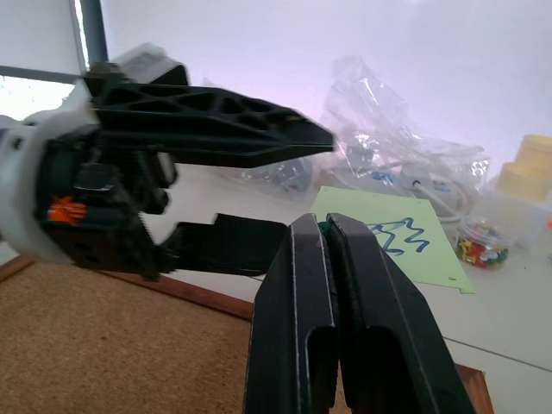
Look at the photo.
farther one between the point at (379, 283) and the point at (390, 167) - the point at (390, 167)
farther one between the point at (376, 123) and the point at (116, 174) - the point at (376, 123)
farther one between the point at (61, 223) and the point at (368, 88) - the point at (368, 88)
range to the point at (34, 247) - 122 millimeters
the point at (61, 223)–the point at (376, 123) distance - 460 millimeters
